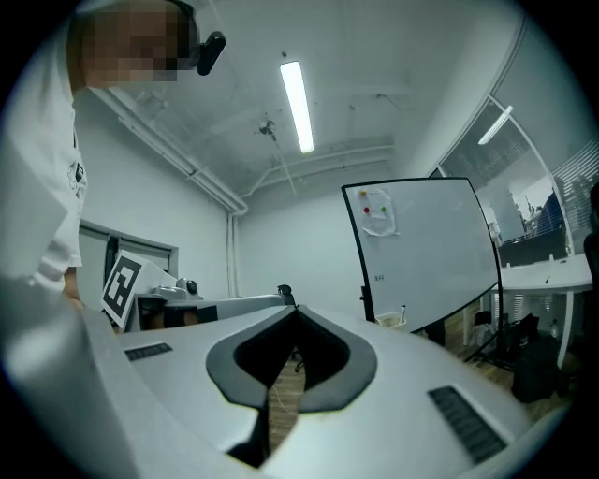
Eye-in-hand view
Depth ordering question: the whiteboard near (x=422, y=244) in front of the spot at pixel (x=241, y=235) relative to the camera? Return a boolean.
true
From the whiteboard near (x=422, y=244), how far is the basket near (x=392, y=320)?
0.45 meters
If you measured straight from the spot at pixel (x=209, y=288) to the spot at pixel (x=260, y=108) with a ruler, what would you get?
2.87 meters
am i right that the spot at pixel (x=209, y=288) is further from camera than the basket near (x=392, y=320)
Return a boolean.
true
